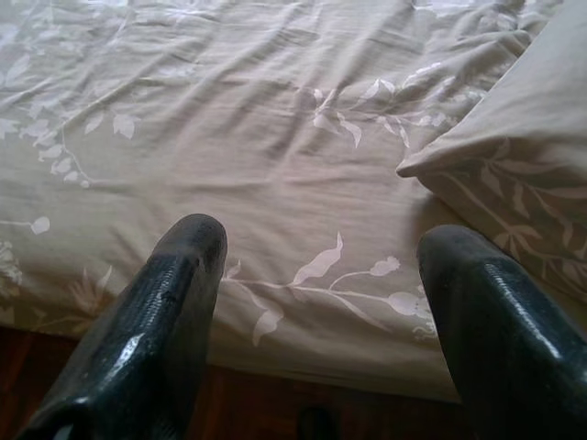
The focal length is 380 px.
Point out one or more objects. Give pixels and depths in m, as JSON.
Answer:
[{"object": "pillow", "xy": [514, 164], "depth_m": 0.302}]

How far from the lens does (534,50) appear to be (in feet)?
1.210

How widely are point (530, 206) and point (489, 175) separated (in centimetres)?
4.3

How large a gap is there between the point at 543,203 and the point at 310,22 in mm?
370

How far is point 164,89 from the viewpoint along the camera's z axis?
0.459 meters

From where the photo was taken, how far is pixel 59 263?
38.4 centimetres

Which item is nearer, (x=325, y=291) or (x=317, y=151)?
(x=325, y=291)

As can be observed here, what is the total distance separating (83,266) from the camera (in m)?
0.381

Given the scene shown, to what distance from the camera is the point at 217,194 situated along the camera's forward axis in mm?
396

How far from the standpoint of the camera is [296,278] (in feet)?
1.174

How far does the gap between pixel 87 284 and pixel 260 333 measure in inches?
7.43

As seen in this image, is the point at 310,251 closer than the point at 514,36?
Yes

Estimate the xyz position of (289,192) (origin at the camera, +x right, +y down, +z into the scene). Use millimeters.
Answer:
(-2, -29, 393)

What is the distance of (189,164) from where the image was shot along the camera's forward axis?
0.413m

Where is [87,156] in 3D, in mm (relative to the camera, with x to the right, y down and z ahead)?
(-239, -75, 426)

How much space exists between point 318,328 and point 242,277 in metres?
0.090

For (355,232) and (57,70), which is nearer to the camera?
(355,232)

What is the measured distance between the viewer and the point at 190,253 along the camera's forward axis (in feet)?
0.243
